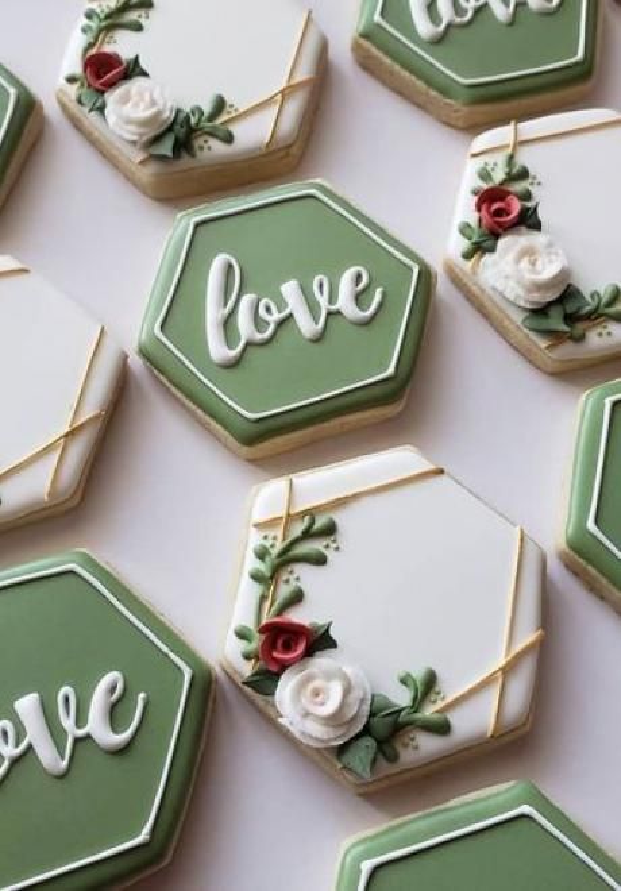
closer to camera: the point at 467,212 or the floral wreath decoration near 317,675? the floral wreath decoration near 317,675
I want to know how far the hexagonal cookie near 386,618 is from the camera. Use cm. approx. 44.7 cm
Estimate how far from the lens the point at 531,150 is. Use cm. approx. 50.9 cm
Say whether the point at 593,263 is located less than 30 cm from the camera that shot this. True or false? false
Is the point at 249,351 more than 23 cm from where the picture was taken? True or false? true
